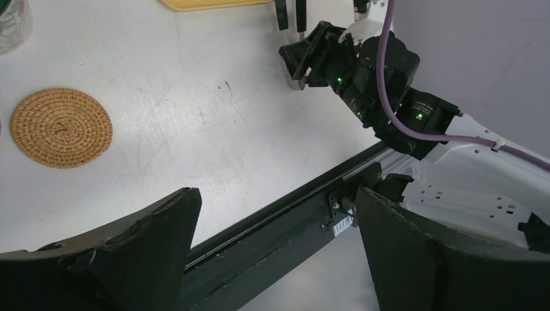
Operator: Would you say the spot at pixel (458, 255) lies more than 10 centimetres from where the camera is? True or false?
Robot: false
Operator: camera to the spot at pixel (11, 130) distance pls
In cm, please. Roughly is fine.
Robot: 32 centimetres
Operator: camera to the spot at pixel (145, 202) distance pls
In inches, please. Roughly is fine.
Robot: 16 inches
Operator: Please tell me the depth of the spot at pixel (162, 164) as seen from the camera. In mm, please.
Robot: 421 millimetres
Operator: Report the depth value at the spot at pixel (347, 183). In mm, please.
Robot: 670 millimetres
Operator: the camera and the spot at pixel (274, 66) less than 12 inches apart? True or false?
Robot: false
